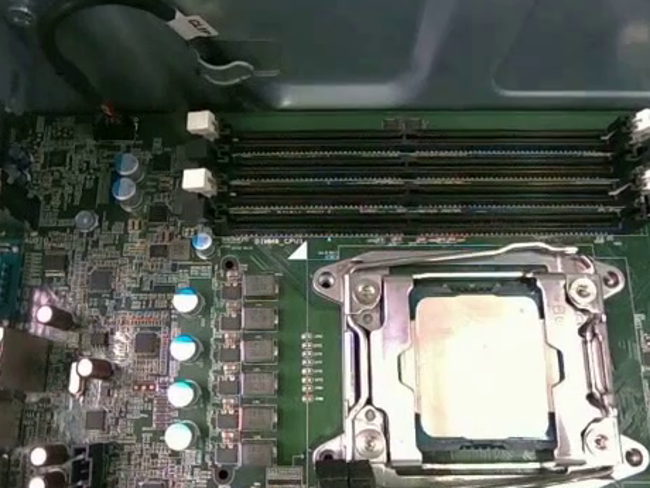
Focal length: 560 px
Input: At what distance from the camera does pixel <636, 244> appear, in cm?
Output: 19.1
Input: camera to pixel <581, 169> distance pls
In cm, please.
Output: 19.4
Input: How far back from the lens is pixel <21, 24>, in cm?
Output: 15.2
